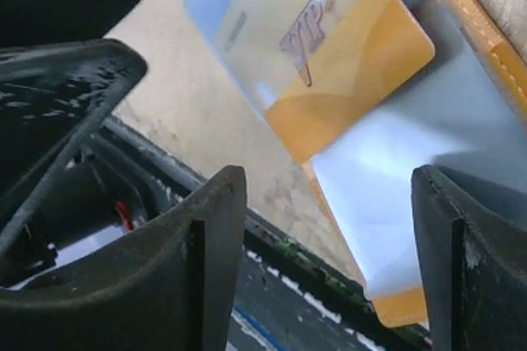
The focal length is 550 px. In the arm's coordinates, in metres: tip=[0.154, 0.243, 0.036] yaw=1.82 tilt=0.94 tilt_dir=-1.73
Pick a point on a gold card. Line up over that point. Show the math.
Gold card: at (319, 41)
Going straight down, the gripper lands at: (378, 153)
Error right in the image ≈ -0.017 m
Error up in the image ≈ 0.032 m
Image right, in the arm's axes = (cos(yaw), sin(yaw)) = (cos(1.82), sin(1.82)) = (-0.247, 0.969)
Image up, in the arm's axes = (-sin(yaw), cos(yaw)) = (-0.969, -0.247)
Move = error right × image right + error up × image up = -0.017 × (-0.247, 0.969) + 0.032 × (-0.969, -0.247) = (-0.027, -0.024) m
Goal = tip + move = (0.154, 0.243) + (-0.027, -0.024) = (0.127, 0.219) m
Distance to move = √((-0.027)² + (-0.024)²) = 0.036 m
Lined up before moving (within 0.02 m)? 0.036 ≥ 0.02, so no
